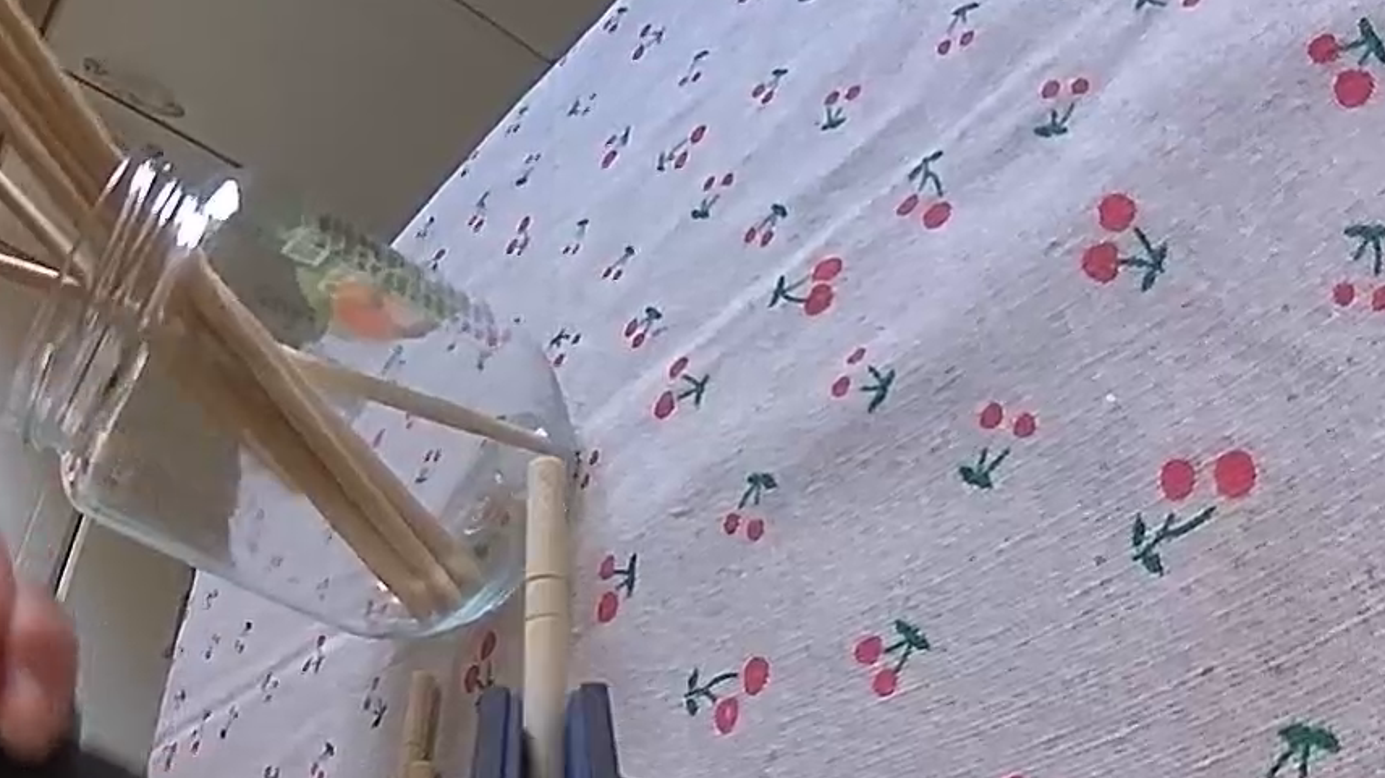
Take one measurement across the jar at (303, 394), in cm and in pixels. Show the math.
Actual span ≈ 8.1 cm
Edge pixels: (222, 576), (372, 241)
Span in pixels = √((372 - 222)² + (576 - 241)²) = 367 px
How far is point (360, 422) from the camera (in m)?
0.217
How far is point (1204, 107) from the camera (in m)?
0.117
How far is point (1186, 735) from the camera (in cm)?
9.1
